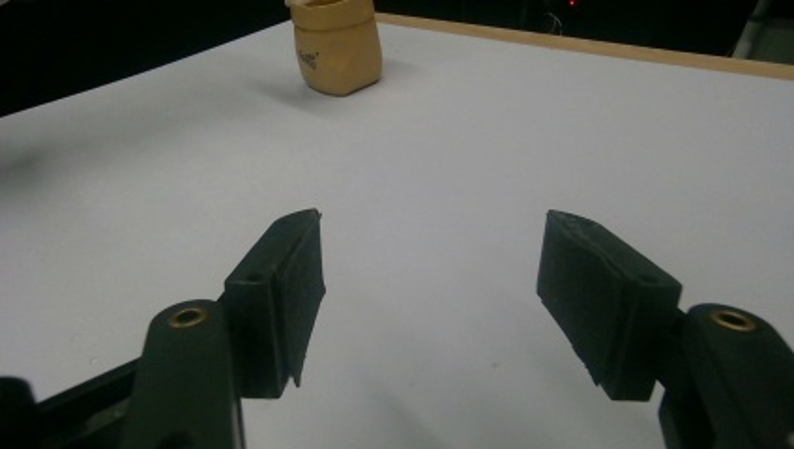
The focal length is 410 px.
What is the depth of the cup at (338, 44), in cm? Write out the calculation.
Actual size: about 7.4 cm
Edges: (297, 51), (378, 38)
Size in the image = sqrt((378 - 297)^2 + (51 - 38)^2) = 82 px
Depth = focal length * actual size / size in the image = 410 * 7.4 / 82 = 37.0 cm
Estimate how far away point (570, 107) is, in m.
0.31
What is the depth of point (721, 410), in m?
0.05
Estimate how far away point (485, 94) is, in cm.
34.3
